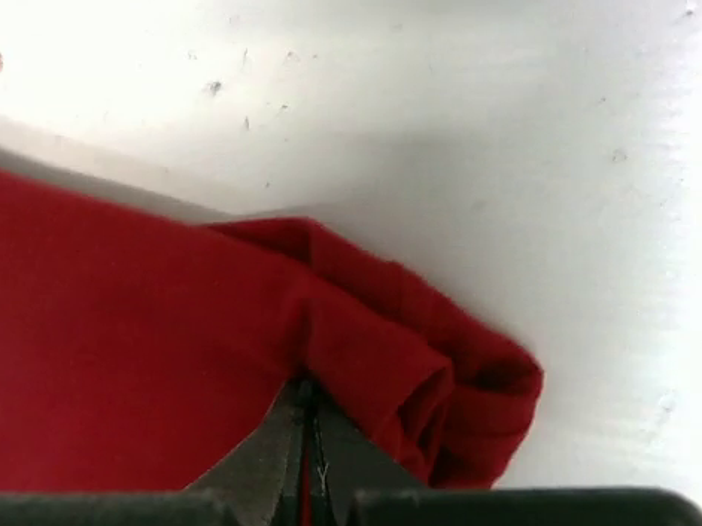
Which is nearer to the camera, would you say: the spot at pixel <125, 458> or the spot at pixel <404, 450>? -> the spot at pixel <404, 450>
